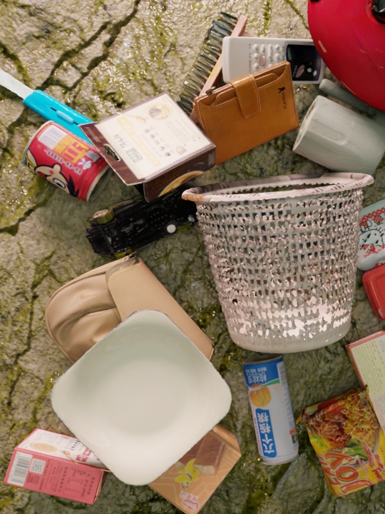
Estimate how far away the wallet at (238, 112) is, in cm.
83.1
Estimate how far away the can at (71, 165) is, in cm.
81.9
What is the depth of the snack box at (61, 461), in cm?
78.6
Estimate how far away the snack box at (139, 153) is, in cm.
80.7
